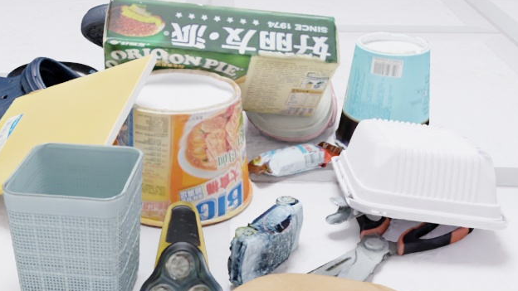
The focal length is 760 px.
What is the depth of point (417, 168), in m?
0.676
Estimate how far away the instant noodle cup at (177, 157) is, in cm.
74.4
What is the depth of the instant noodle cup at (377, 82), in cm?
85.0
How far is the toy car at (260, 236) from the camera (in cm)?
63.1
